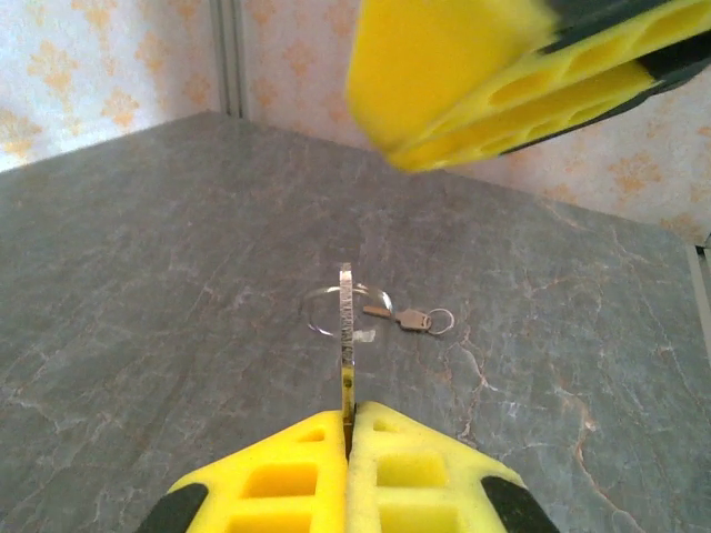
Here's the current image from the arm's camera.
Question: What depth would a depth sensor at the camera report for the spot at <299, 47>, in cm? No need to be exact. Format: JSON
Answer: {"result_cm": 66}

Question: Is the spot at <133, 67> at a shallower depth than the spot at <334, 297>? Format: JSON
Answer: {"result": false}

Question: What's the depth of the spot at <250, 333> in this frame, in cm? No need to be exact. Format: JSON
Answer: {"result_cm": 31}

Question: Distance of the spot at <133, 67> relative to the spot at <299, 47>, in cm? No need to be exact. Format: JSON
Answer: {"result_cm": 24}

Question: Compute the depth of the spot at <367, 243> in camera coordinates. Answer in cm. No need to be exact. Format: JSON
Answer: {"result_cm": 42}

